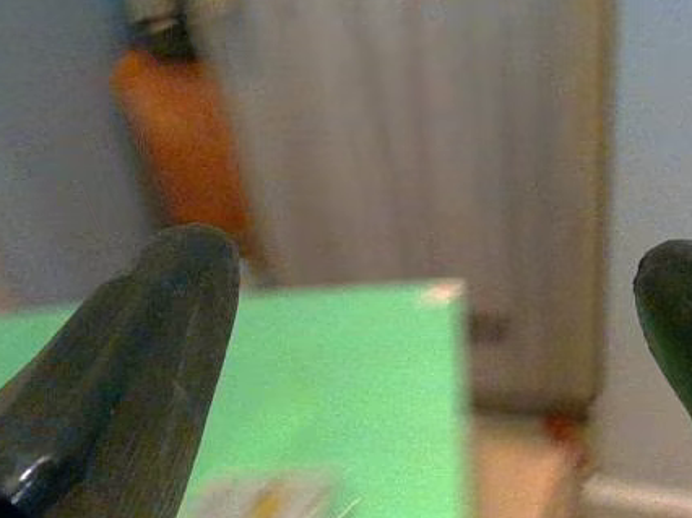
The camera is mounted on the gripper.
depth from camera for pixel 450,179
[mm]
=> 873
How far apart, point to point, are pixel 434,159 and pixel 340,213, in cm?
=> 16.7
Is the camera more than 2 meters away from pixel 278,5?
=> no
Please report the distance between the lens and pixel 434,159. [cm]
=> 86.6
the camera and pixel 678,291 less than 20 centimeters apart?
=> yes
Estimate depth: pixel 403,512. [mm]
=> 376
